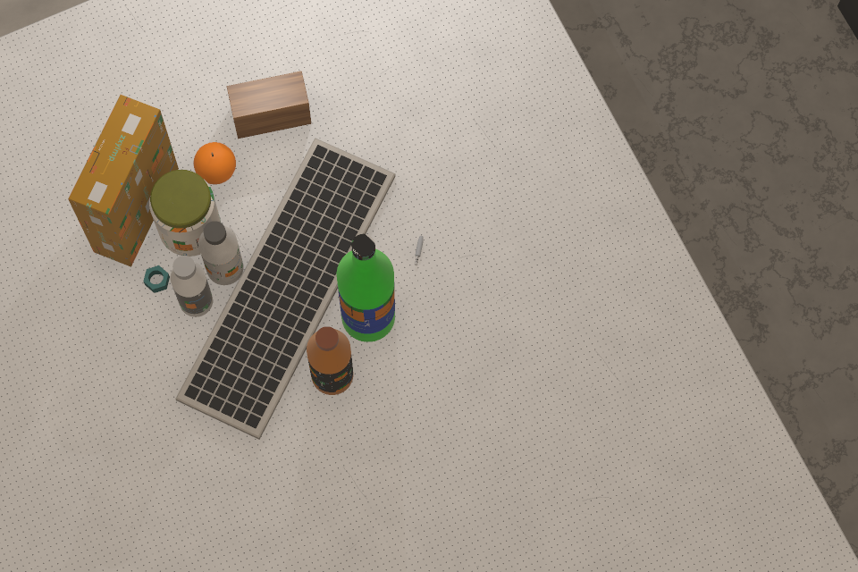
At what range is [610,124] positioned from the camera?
2.754 meters

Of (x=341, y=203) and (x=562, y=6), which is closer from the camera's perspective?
(x=341, y=203)

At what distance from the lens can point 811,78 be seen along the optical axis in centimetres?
350.9

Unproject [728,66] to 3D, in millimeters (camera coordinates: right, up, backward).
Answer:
(561, 410, -3515)

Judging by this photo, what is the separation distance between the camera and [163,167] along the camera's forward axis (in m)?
2.644

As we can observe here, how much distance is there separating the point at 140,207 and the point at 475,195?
0.481m

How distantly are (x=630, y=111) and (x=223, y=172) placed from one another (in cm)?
105.9

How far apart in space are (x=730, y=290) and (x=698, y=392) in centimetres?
78.0

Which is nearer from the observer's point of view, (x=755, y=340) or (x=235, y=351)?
(x=235, y=351)

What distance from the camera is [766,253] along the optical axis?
3.399 m

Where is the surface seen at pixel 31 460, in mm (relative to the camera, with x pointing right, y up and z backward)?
(-547, -241, -2588)

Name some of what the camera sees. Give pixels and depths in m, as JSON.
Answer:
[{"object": "block", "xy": [269, 105], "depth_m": 2.676}, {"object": "nut", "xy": [154, 272], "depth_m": 2.664}]

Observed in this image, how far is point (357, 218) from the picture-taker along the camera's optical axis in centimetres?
268.6

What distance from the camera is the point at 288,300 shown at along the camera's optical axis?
2.647 meters

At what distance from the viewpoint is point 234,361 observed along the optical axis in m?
2.618

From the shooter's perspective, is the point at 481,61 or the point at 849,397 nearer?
the point at 481,61

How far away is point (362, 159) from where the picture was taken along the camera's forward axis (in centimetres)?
271.9

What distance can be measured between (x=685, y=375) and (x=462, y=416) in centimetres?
31.8
